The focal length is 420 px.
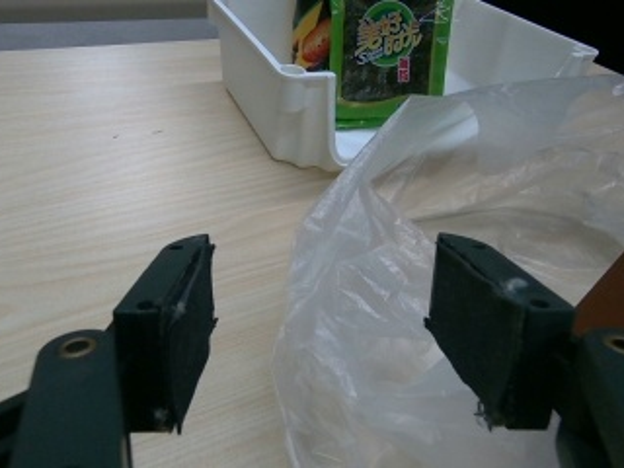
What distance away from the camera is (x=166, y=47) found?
1.577 ft

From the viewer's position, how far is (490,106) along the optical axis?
0.21 metres

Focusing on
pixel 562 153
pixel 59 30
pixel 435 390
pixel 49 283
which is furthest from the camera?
pixel 59 30

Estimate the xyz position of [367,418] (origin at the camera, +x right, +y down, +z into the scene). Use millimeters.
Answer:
(19, 62, 144)

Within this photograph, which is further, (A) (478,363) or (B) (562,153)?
(B) (562,153)

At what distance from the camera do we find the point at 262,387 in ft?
0.63

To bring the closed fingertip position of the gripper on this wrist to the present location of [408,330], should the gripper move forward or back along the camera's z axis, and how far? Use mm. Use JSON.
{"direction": "forward", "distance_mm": 36}

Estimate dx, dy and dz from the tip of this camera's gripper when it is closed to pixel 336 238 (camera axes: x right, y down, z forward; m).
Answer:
(0.005, -0.005, 0.050)

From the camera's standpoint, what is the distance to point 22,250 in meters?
0.23

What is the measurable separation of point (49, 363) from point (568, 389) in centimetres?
8.1

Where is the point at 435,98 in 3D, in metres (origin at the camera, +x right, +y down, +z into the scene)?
(0.054, -0.060, 0.188)

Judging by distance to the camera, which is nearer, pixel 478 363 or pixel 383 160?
pixel 478 363

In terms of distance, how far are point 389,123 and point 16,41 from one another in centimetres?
165.6

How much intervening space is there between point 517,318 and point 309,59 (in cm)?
37.2

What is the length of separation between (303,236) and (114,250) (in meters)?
0.14

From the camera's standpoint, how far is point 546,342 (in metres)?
0.07

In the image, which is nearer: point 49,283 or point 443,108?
point 443,108

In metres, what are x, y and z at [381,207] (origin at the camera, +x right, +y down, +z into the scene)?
(0.030, -0.011, 0.186)

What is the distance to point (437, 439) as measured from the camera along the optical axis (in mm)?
140

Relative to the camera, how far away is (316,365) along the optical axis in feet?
0.48

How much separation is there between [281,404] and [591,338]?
13.6cm

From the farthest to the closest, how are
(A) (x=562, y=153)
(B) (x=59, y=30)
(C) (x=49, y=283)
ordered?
(B) (x=59, y=30) > (A) (x=562, y=153) > (C) (x=49, y=283)

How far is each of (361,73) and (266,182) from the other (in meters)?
0.13

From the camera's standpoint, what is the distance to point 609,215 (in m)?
0.29

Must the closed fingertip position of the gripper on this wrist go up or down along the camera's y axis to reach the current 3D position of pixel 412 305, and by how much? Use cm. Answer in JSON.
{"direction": "down", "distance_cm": 2.0}

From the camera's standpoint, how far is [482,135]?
21.6 cm

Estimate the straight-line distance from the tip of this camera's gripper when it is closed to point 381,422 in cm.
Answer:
6.7
